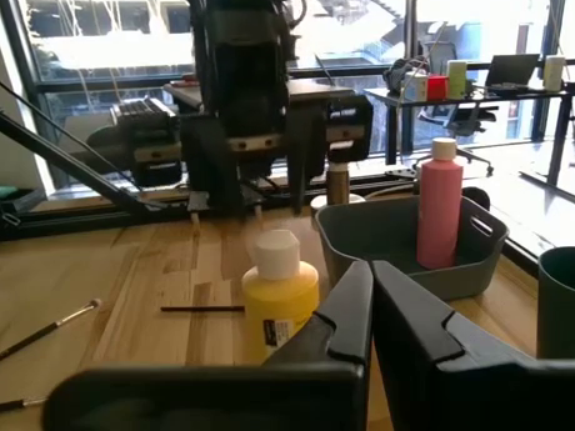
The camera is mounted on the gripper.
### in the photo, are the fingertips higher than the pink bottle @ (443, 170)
No.

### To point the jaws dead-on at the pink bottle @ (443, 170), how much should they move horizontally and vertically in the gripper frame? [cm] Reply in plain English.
The sideways and vertical offset from the gripper's axis to the pink bottle @ (443, 170) is 11.0 centimeters to the right and 7.1 centimeters down.

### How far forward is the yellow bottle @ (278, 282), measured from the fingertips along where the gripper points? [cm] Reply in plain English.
In the pointing direction, the distance still to close between the jaws and the yellow bottle @ (278, 282) is 11.7 centimeters.

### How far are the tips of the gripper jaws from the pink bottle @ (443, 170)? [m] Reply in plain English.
The straight-line distance between the gripper tips and the pink bottle @ (443, 170) is 0.380 meters.

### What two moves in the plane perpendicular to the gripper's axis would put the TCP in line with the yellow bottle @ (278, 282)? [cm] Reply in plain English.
The in-plane displacement from the gripper axis to the yellow bottle @ (278, 282) amounts to 4.7 centimeters to the left and 7.5 centimeters down.

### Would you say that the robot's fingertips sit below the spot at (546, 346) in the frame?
No.

